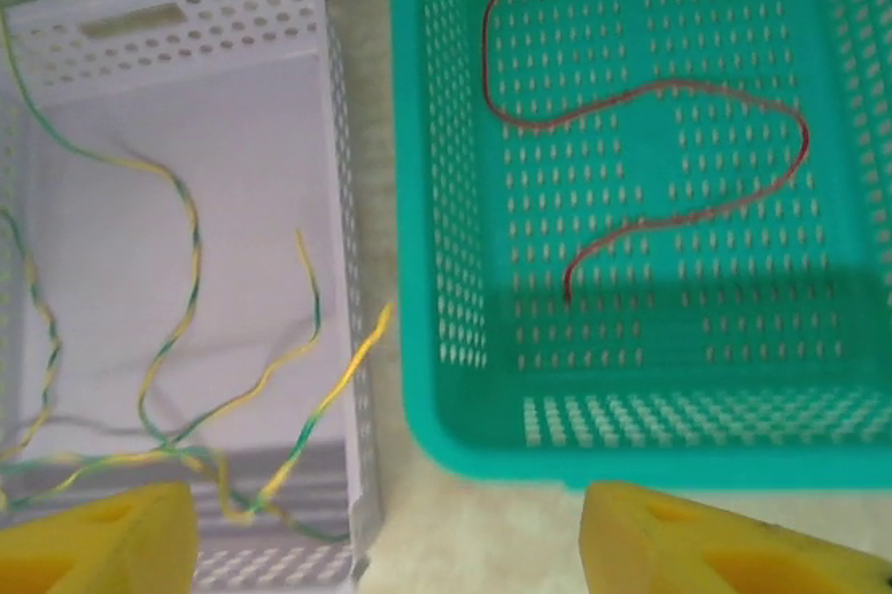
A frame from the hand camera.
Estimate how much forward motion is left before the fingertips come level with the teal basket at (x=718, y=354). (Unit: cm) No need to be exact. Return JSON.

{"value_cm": 21}

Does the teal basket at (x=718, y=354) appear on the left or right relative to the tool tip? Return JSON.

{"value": "right"}

